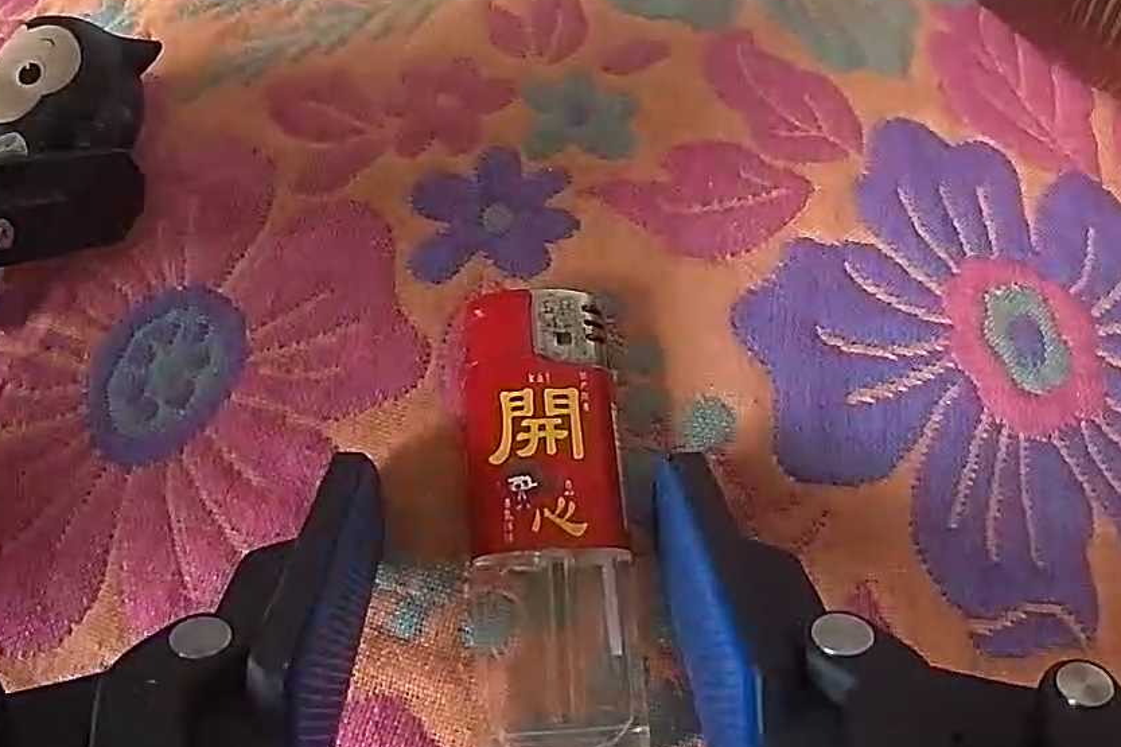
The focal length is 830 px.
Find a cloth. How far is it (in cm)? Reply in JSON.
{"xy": [1049, 378], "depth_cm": 13.4}
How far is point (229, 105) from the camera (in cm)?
18.4
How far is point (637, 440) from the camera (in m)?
0.131
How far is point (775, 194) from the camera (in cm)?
16.4
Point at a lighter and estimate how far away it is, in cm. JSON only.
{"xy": [555, 633], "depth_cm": 11.1}
